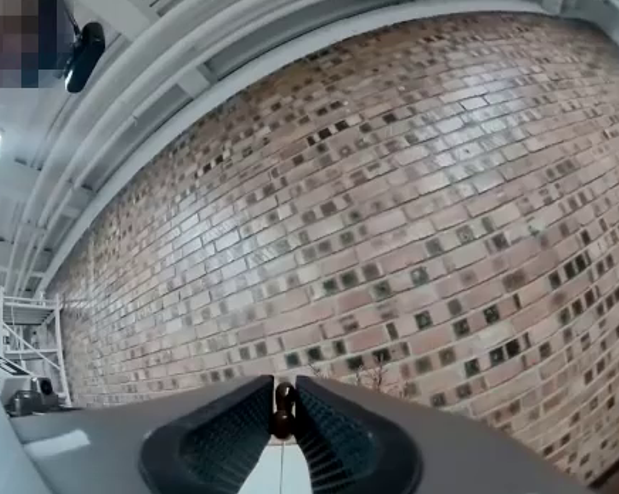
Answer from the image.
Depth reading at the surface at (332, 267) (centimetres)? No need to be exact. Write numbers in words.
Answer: sixty-six centimetres
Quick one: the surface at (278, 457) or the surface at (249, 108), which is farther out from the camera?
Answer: the surface at (249, 108)
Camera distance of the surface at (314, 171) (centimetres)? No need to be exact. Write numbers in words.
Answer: seventy-seven centimetres
